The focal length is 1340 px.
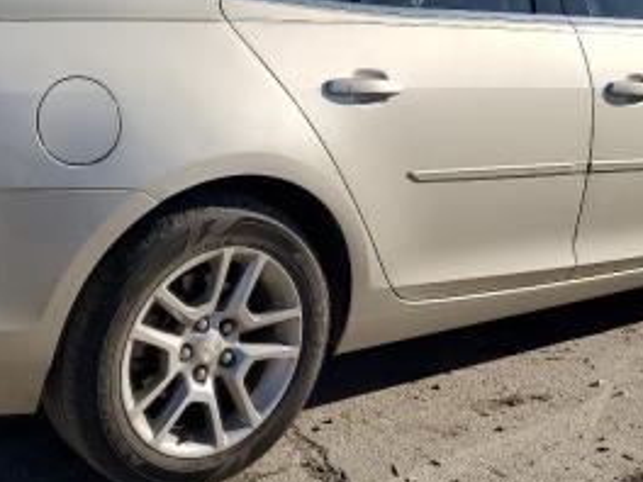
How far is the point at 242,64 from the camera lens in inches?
124

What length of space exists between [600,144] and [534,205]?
11.5 inches

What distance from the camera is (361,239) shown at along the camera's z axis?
11.3ft

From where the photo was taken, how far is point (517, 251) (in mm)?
3880

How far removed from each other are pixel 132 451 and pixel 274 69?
96 centimetres

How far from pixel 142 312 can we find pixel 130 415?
251 millimetres

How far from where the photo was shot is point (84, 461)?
133 inches

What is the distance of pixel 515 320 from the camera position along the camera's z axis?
4733 millimetres

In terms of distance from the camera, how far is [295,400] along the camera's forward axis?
345cm

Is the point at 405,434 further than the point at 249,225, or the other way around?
the point at 405,434

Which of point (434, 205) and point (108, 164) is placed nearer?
point (108, 164)

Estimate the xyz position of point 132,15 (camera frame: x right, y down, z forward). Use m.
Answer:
(-0.43, -0.51, 3.00)

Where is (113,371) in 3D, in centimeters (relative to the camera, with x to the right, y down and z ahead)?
(-47, 29, 306)

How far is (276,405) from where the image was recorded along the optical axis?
11.2ft

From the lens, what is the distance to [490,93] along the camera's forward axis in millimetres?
3629

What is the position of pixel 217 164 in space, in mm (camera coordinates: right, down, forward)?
(-235, -175, 3041)

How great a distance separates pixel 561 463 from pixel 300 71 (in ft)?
4.27

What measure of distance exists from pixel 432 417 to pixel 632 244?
34.1 inches

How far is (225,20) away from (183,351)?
31.3 inches

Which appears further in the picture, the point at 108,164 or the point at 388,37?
the point at 388,37

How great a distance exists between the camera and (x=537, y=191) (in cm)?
383
